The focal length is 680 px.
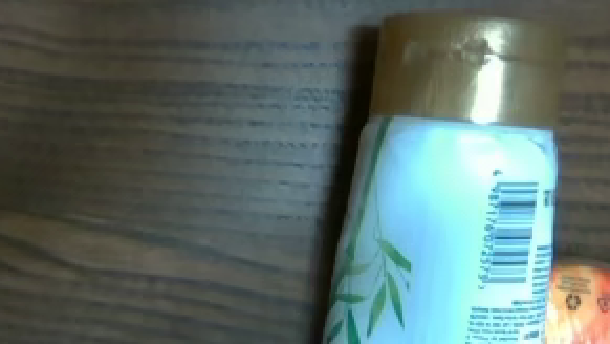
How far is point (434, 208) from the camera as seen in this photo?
0.173 m

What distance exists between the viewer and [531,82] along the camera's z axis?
0.174m

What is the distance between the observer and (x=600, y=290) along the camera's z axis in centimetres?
19.2

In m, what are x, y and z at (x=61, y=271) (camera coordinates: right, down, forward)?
(-0.073, 0.030, 0.200)

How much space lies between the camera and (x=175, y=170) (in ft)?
0.663

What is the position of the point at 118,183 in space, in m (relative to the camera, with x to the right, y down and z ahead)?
(-0.055, 0.004, 0.200)

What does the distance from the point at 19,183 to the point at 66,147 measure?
17mm

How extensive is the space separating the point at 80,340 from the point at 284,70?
102 millimetres

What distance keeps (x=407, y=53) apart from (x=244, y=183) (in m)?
0.062

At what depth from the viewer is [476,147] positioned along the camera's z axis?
6.72 inches

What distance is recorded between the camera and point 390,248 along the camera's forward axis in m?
0.177

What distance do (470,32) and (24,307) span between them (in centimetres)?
14.8

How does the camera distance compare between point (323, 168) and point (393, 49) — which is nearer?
point (393, 49)

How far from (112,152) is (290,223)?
0.057 metres

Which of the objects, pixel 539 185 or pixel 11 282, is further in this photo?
pixel 11 282

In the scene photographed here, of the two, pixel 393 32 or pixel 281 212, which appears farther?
pixel 281 212

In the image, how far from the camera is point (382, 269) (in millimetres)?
179

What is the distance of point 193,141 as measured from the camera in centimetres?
20.2

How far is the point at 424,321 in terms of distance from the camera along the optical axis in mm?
176

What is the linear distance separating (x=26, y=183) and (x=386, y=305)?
109 mm

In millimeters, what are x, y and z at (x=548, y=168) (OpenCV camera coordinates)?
(61, 0, 174)
